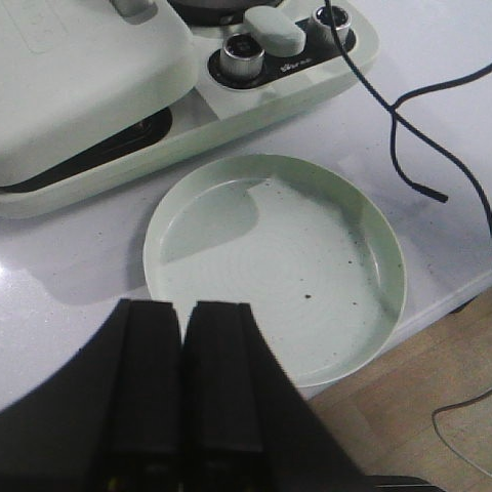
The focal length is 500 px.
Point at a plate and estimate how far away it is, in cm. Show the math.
Location: (274, 233)
Endpoints: (162, 200), (396, 321)
Size in pixels = √((396 − 162)² + (321 − 200)²) = 263 px
Physical size ≈ 18.4 cm
Depth = focal length × physical size ÷ size in pixels = 500 × 18.4 ÷ 263 = 35.0 cm
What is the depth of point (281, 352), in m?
0.336
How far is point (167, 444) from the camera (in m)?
0.071
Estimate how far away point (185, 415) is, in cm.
8.3
